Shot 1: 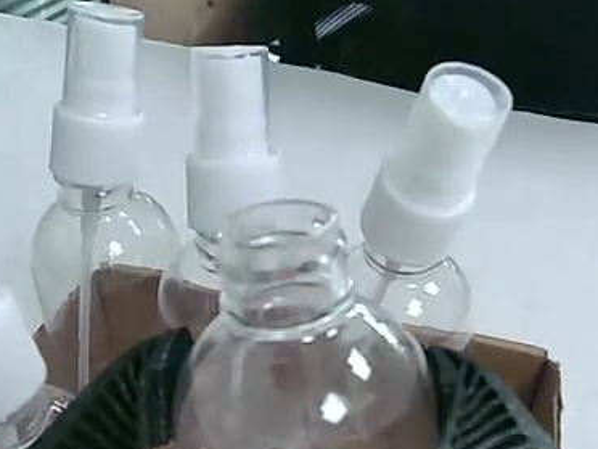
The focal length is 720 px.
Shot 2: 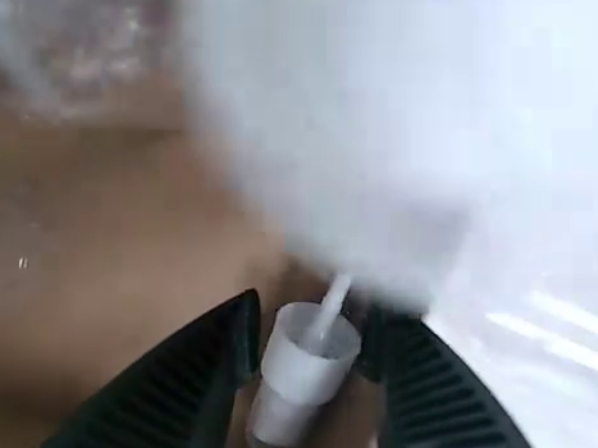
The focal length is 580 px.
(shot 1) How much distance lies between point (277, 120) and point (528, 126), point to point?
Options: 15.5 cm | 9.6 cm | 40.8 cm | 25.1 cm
15.5 cm
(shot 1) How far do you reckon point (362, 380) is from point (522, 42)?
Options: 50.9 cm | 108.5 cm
50.9 cm
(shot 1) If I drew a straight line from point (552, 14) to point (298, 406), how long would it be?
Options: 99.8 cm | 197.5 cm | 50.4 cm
50.4 cm
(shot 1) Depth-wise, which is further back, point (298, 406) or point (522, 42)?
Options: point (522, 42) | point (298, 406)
point (522, 42)
